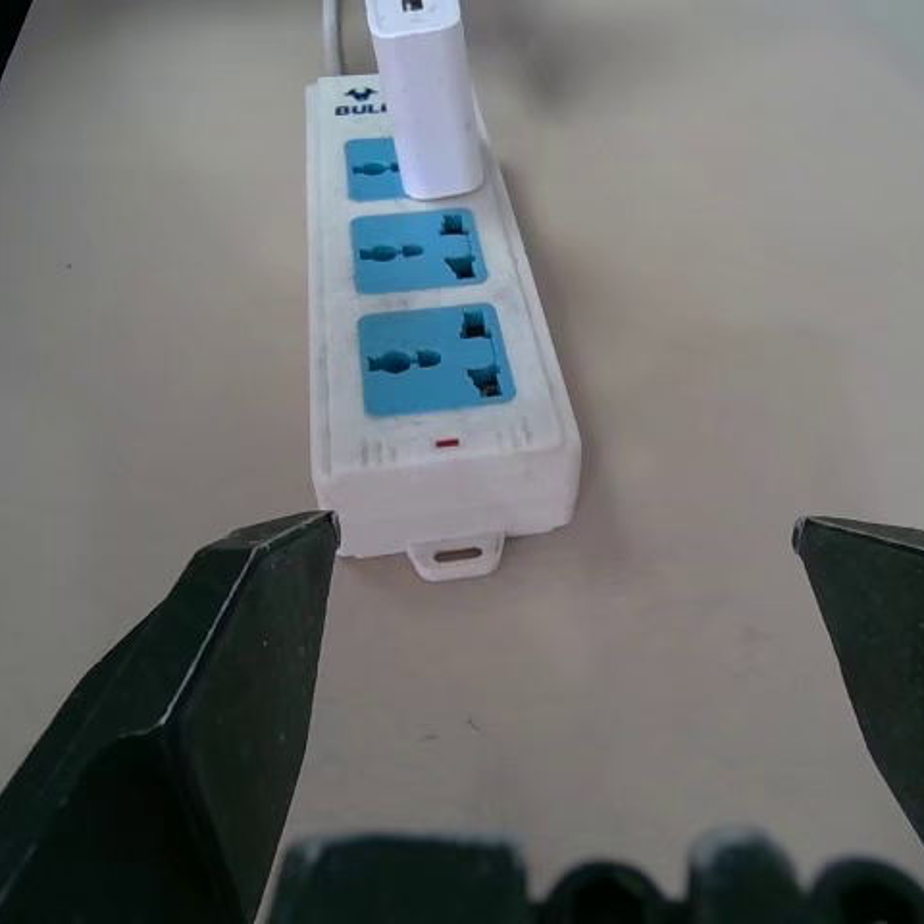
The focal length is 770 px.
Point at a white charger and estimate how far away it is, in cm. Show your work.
Position in the image: (426, 91)
Edges: (386, 102), (471, 88)
Apparent size = √((471 - 386)² + (102 - 88)²) = 86 px
Real size ≈ 2.3 cm
Distance = focal length × real size / apparent size = 770 × 2.3 / 86 = 20.6 cm
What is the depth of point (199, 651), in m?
0.063
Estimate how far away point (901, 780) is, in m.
0.079
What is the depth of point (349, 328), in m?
0.187
